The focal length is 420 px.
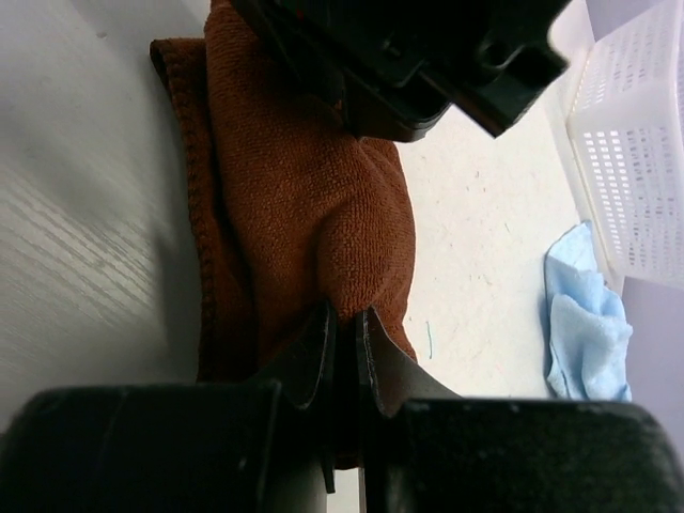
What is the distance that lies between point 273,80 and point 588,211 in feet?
1.71

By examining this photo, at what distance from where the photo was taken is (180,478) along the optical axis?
3.0cm

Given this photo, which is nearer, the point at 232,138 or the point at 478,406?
the point at 478,406

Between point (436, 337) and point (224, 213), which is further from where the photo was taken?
point (436, 337)

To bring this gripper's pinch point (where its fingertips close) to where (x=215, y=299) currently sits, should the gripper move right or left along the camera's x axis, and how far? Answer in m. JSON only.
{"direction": "left", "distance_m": 0.046}

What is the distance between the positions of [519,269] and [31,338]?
0.35 metres

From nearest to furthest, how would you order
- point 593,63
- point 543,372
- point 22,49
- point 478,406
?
point 478,406, point 22,49, point 543,372, point 593,63

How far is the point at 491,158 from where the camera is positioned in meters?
0.33

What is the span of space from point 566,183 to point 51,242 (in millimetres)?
497

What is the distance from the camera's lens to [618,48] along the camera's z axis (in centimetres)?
49.4

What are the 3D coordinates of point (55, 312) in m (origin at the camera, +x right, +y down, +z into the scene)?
(-0.086, 0.014, 0.121)

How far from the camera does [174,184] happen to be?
14.7cm

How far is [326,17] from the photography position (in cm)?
6.8

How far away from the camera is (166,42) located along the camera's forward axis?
5.51 inches

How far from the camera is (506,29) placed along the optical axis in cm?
6.1

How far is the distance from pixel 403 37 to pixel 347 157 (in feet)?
0.25

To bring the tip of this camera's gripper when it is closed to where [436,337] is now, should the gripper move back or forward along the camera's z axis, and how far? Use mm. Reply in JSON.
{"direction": "forward", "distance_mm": 120}

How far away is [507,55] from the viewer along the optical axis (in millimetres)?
62

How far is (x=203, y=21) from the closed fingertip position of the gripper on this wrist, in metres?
0.12

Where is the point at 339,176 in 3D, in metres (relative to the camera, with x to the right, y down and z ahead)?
(-0.004, -0.029, 0.140)

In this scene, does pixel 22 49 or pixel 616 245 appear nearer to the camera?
pixel 22 49

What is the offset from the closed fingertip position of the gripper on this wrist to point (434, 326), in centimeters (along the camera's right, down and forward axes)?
(5.5, 2.2, 11.9)

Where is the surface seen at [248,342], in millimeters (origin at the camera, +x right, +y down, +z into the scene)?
(-38, 30, 158)

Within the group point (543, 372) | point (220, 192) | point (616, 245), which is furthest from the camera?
point (616, 245)

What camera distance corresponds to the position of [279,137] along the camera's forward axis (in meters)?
0.14

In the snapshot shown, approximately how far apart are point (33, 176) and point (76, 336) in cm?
4.8

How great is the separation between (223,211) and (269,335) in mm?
48
